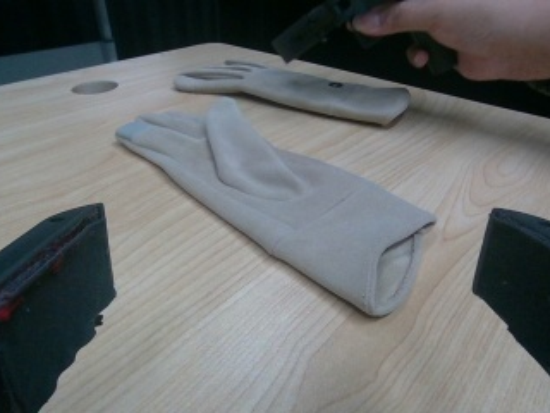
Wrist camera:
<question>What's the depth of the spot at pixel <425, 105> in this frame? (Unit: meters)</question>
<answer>0.377</answer>
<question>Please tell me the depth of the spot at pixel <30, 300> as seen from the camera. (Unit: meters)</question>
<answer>0.059</answer>
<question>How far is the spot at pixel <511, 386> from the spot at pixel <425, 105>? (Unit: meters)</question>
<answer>0.297</answer>
